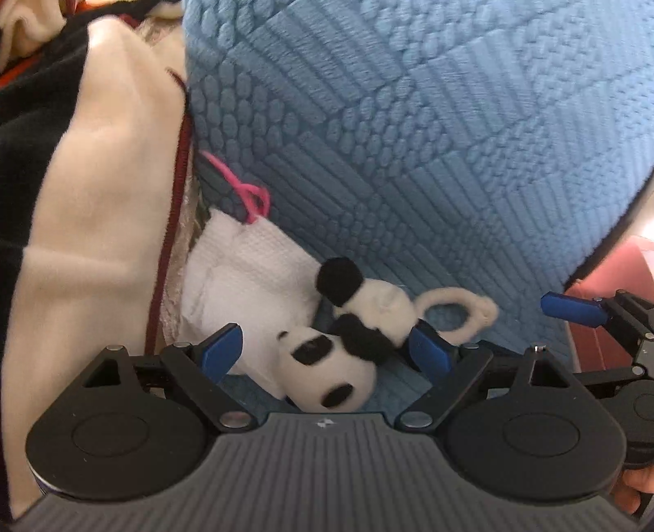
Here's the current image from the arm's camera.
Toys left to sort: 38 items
Prompt: quick check: the spot at pixel (397, 145) or the spot at pixel (460, 353) closer to cam?
Response: The spot at pixel (460, 353)

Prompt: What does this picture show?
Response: A black gripper with blue-tipped fingers is over a black and white panda toy and a white cloth item with a pink cord, lying on a blue quilted surface beside cream and black fabric.

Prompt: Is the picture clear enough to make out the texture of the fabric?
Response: Yes, the image is fairly sharp and the raised pattern on the fabric is easy to see.

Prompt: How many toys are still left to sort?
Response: 38 items

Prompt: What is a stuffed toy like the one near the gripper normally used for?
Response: It is normally used for a child to play with or cuddle.

